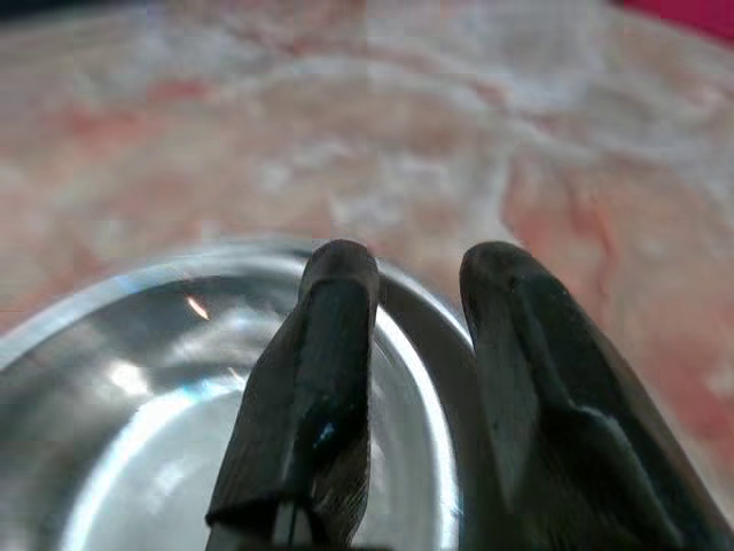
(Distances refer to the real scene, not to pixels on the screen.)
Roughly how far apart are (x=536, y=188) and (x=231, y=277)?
157 mm

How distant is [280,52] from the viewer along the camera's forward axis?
1.342ft

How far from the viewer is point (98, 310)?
15.4cm

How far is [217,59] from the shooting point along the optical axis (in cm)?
41.9

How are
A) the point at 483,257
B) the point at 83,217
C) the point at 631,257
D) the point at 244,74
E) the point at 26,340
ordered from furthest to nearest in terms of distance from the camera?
the point at 244,74, the point at 83,217, the point at 631,257, the point at 26,340, the point at 483,257

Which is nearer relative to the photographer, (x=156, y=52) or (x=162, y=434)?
(x=162, y=434)

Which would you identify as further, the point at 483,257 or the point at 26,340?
the point at 26,340

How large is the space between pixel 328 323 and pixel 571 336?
0.034 m

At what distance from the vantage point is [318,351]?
6.2cm

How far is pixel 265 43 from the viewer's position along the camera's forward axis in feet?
1.413

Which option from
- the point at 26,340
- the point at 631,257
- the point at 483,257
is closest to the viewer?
the point at 483,257

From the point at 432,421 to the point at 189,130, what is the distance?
28.5 cm

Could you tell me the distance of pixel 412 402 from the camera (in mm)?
121

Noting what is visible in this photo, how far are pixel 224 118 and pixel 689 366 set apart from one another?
0.309 m

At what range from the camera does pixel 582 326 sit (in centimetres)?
6.6

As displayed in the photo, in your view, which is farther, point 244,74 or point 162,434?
point 244,74

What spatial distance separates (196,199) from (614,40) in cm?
32.4

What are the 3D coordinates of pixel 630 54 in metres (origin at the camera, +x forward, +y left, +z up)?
(0.327, -0.190, 0.154)

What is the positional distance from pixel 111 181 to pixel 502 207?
0.236 m

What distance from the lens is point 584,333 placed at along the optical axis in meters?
0.064

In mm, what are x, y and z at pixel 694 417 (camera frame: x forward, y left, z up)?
(146, -106, -47)

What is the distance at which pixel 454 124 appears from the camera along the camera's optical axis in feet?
0.940

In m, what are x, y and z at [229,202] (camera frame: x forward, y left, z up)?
(0.255, 0.074, 0.037)
